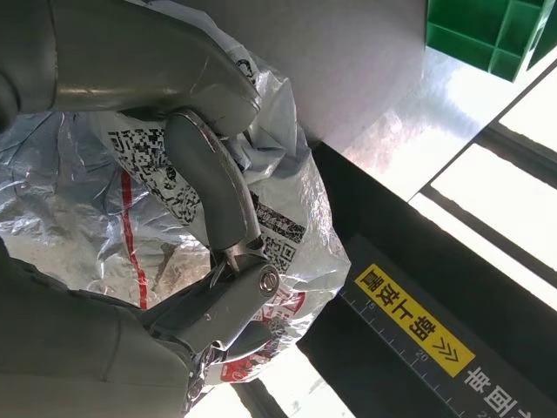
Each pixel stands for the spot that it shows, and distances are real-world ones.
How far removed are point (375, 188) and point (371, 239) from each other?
0.045m

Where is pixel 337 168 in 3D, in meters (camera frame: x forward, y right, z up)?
(0.338, 0.051, 0.036)

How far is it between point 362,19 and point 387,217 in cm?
16.2

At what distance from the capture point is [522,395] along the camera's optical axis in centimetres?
23.8

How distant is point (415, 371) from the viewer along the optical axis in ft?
0.850

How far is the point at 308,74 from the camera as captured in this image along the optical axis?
300 mm

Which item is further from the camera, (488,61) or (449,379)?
(488,61)

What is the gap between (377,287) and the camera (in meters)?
0.288

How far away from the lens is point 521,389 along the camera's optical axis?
0.239 metres

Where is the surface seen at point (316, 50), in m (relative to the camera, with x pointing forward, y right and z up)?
(0.291, 0.028, 0.121)

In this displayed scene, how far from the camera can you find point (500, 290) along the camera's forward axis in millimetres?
265

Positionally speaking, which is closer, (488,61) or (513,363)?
(513,363)

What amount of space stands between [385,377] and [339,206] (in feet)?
0.440

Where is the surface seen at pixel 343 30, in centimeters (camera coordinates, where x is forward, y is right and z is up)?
(30.3, 5.0, 14.1)

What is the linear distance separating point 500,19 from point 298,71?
205 millimetres

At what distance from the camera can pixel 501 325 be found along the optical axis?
256 millimetres

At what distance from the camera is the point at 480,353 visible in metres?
0.253

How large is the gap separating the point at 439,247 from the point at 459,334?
6.2cm

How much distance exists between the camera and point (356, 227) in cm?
31.2

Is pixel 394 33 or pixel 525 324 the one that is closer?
pixel 525 324

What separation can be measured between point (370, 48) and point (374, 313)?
229mm
